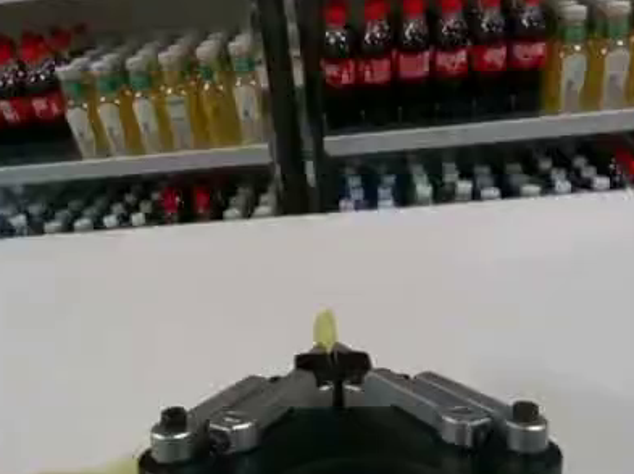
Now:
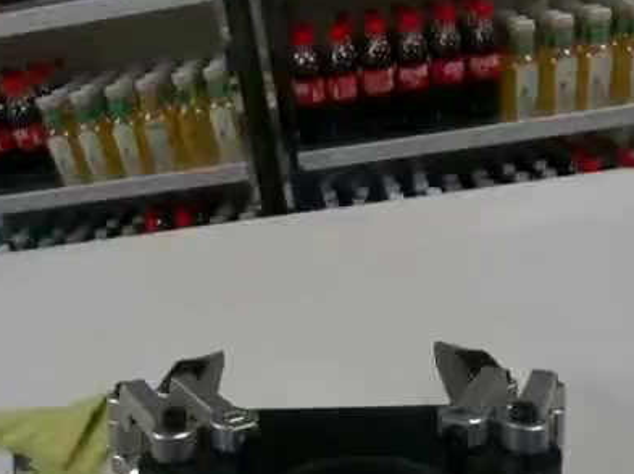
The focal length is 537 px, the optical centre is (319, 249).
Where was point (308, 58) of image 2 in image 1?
[340, 37]
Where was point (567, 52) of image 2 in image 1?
[619, 43]
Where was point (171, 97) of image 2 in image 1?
[194, 72]
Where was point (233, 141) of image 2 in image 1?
[256, 120]
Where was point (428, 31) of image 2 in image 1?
[470, 13]
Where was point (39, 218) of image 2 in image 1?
[58, 188]
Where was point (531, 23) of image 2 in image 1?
[583, 9]
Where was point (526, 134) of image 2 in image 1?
[569, 129]
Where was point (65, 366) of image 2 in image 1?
[60, 377]
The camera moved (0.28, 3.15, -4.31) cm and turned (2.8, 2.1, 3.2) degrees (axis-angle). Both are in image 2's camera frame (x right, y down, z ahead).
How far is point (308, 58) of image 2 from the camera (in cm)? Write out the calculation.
In image 1: (340, 37)
Lens distortion: small
Corrected for the turn = (340, 37) rotated by (-2.8, -2.1, -3.2) degrees = (309, 67)
Shift in y = 67 − 58 = 9 px, too small to triangulate
Depth ≈ 105.2 cm
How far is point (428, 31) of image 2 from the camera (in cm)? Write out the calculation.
In image 1: (470, 13)
Lens distortion: small
Corrected for the turn = (470, 13) rotated by (-2.8, -2.1, -3.2) degrees = (434, 38)
Shift in y = 38 − 31 = 7 px, too small to triangulate
Depth ≈ 105.2 cm
